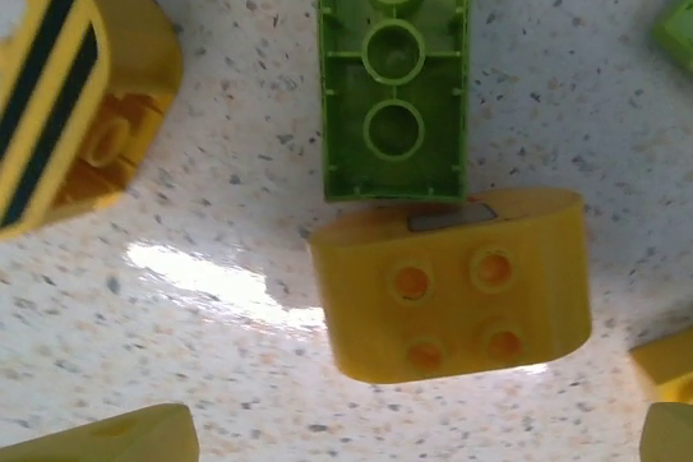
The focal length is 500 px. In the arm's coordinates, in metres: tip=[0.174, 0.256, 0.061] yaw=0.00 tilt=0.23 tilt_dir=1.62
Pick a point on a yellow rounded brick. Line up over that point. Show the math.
Yellow rounded brick: pixel (453, 283)
Going straight down, the gripper lands at: (418, 397)
Gap right in the image ≈ 0.008 m
Gap up in the image ≈ 0.025 m
Image right, in the arm's axes = (cos(yaw), sin(yaw)) = (cos(0.00), sin(0.00)) = (1.000, 0.000)
Image up, in the arm's axes = (-sin(yaw), cos(yaw)) = (0.000, 1.000)
Move = gap right × image right + gap up × image up = 0.008 × (1.000, 0.000) + 0.025 × (0.000, 1.000) = (0.008, 0.025) m
Goal = tip + move = (0.174, 0.256) + (0.008, 0.025) = (0.182, 0.281) m
Length of the move = √(0.008² + 0.025²) = 0.026 m
Lined up to begin with (within 0.02 m)? 0.026 ≥ 0.02, so no
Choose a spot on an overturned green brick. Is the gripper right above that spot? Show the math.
Overturned green brick: pixel (392, 61)
Going straight down, the gripper lands at: (418, 397)
Gap right in the image ≈ -0.004 m
Gap up in the image ≈ 0.069 m
Image right, in the arm's axes = (cos(yaw), sin(yaw)) = (cos(0.00), sin(0.00)) = (1.000, 0.000)
Image up, in the arm's axes = (-sin(yaw), cos(yaw)) = (0.000, 1.000)
Move = gap right × image right + gap up × image up = -0.004 × (1.000, 0.000) + 0.069 × (0.000, 1.000) = (-0.004, 0.069) m
Goal = tip + move = (0.174, 0.256) + (-0.004, 0.069) = (0.170, 0.325) m
Length of the move = √((-0.004)² + 0.069²) = 0.069 m
Lined up (within 0.02 m)? 0.069 ≥ 0.02, so no
